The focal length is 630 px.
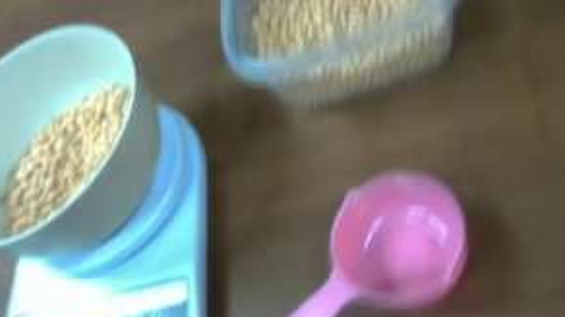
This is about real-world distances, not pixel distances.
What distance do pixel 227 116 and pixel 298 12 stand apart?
9.5 centimetres

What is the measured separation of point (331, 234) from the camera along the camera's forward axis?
39.3cm

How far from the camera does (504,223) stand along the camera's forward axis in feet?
1.154

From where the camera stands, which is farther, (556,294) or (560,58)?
(560,58)

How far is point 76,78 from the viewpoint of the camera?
18.50 inches

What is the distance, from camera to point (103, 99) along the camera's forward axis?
464 mm

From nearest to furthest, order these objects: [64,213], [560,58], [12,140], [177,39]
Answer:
[64,213] → [560,58] → [12,140] → [177,39]

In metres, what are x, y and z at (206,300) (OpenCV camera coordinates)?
(-0.047, 0.089, 0.391)

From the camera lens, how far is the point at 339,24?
0.448m

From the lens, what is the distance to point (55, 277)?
17.18 inches

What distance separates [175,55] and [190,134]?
11.8 centimetres

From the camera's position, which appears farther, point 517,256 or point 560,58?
point 560,58

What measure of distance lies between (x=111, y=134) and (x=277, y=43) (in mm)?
133

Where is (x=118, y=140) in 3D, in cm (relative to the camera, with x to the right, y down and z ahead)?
(-9.4, -1.1, 36.4)

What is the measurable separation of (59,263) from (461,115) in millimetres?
280

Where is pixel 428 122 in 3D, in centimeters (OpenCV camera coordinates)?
(9.5, -2.3, 40.7)

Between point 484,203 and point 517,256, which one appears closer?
point 517,256

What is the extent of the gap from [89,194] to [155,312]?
0.288 ft

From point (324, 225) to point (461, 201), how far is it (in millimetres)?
86

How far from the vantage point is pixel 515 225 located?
34.9 cm

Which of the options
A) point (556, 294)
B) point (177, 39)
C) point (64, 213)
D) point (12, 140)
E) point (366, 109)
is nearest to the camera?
point (556, 294)

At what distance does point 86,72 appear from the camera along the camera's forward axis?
466mm

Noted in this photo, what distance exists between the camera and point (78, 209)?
0.361 metres
